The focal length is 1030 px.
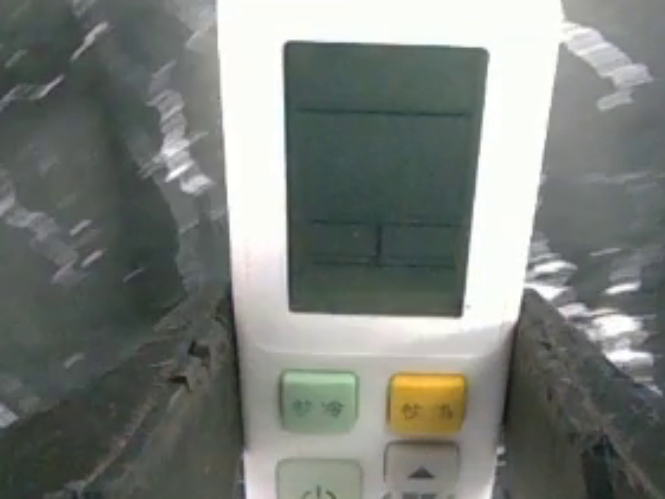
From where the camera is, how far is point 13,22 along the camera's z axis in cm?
24.4

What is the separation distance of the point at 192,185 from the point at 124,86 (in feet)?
0.104

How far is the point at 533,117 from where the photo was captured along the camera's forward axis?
108 millimetres

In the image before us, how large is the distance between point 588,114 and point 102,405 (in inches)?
8.73

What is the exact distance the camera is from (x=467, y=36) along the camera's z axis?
102 mm

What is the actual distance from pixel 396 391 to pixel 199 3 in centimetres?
15.1

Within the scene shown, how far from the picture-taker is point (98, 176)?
26.3 cm

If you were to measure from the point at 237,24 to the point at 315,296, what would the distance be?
0.035 meters

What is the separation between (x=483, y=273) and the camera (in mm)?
120

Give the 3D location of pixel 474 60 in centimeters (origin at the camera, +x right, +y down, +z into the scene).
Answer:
(1.5, -1.9, 10.3)

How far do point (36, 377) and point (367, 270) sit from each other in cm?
18.2

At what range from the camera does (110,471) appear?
0.267 ft

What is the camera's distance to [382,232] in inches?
4.59

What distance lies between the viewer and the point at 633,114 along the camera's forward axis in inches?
11.60

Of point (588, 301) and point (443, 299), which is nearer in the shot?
point (443, 299)

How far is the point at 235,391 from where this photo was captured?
13.0cm

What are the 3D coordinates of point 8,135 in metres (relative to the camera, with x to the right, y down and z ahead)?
(-0.079, -0.028, 0.254)

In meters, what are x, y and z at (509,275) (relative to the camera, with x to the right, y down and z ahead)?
(0.021, 0.003, 0.121)

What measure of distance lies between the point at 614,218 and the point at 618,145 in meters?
0.023
